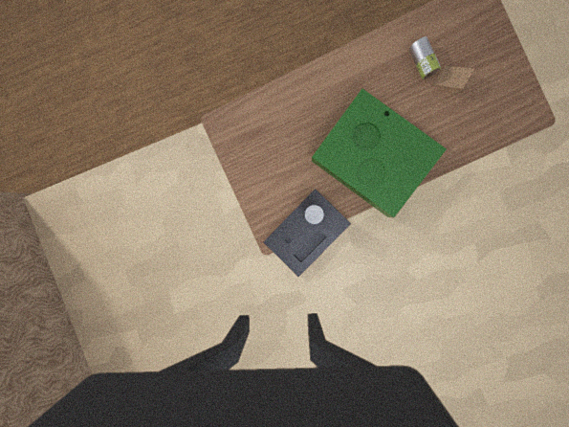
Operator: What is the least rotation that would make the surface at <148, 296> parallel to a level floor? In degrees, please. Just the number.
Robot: 0
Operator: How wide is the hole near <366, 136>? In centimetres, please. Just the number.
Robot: 5
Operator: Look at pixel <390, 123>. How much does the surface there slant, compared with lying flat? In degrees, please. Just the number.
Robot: 0
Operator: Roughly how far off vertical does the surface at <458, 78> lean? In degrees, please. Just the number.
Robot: 56
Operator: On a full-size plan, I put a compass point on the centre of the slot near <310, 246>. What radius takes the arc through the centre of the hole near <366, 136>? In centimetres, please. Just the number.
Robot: 22
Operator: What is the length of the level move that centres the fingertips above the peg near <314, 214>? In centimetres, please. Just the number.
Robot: 6
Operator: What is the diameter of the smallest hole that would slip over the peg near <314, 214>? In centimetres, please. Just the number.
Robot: 3
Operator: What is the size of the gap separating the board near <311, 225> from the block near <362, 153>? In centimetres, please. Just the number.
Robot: 4
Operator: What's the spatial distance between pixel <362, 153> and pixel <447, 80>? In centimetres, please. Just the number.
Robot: 22
